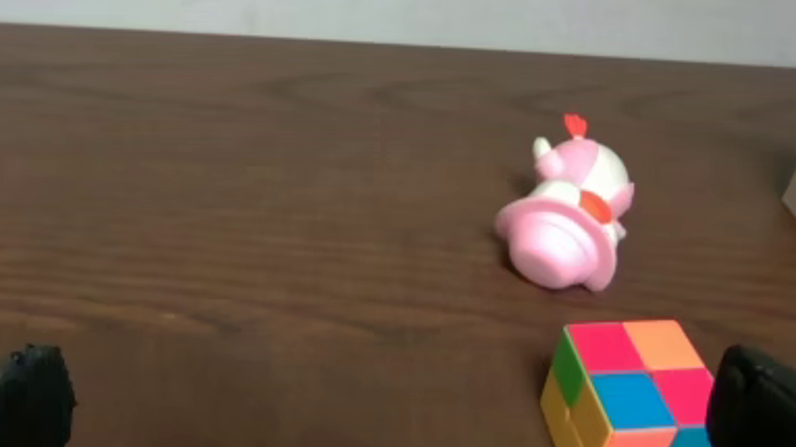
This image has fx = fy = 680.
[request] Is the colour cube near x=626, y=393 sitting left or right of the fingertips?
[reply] right
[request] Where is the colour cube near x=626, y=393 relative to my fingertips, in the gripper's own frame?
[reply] 3.6 inches to the right, 4.6 inches down and 4.3 inches forward
